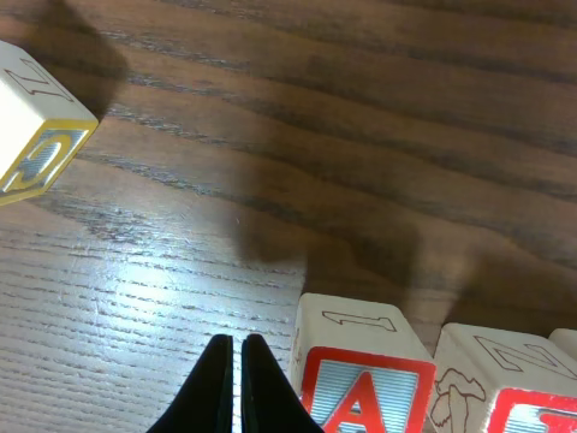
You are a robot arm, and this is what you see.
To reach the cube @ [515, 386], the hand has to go right.
